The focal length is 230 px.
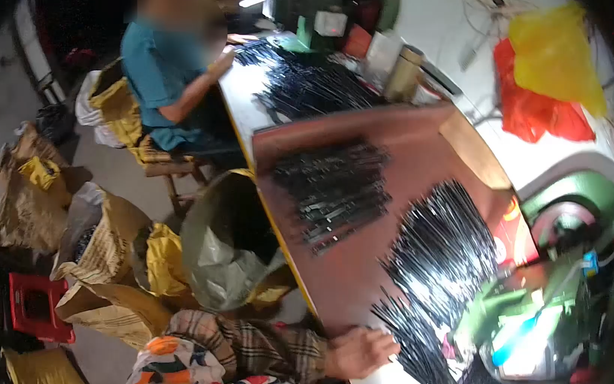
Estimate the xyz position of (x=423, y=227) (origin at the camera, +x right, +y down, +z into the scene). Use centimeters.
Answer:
(24.0, 6.8, 42.7)

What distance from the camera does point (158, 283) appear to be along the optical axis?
0.411 metres

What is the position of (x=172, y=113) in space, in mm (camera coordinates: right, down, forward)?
(-401, -249, 582)

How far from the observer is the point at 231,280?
49.4cm

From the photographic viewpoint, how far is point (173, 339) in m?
0.186

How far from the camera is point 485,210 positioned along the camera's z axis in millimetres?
543

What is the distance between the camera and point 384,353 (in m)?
0.271

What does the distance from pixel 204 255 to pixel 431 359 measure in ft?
1.770

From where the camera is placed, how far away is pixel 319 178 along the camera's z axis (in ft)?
1.392

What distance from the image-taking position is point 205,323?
23.3 centimetres

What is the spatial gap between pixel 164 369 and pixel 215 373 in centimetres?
6.8

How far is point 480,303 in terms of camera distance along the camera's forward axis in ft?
1.158

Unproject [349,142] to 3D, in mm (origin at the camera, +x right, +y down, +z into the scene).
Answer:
(85, -99, 452)

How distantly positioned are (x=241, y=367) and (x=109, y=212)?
0.656 metres

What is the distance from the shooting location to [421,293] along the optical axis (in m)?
0.370

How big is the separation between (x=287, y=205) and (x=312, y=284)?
0.474 ft

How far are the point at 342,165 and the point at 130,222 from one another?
746 millimetres

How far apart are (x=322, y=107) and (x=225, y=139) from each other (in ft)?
1.325
